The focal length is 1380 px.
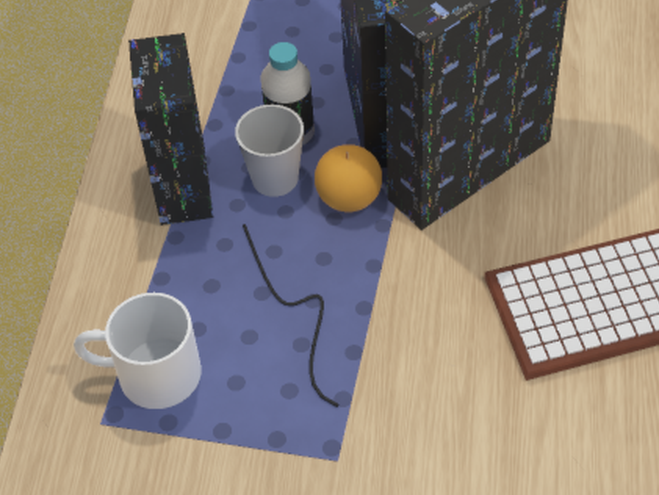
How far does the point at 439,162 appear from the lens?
141.3 centimetres

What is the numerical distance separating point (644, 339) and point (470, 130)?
0.276m

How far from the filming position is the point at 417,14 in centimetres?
127.3

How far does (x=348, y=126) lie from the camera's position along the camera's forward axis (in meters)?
1.578

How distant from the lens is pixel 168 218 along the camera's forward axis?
4.911 feet

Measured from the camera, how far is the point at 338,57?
164.2cm

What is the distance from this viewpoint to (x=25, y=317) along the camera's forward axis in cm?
235.3

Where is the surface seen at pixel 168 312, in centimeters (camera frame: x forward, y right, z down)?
(137.3, -15.8, 6.3)

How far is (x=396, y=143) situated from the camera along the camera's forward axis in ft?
4.642

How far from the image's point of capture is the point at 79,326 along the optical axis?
4.711 feet

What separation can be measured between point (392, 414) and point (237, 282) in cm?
22.5

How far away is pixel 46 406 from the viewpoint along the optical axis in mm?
1383

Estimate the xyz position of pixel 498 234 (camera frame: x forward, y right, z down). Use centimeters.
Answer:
(148.0, 18.2, -1.4)

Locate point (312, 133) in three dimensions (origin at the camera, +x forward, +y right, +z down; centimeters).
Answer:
(156.7, -2.0, -12.9)

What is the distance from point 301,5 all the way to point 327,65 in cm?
10.7
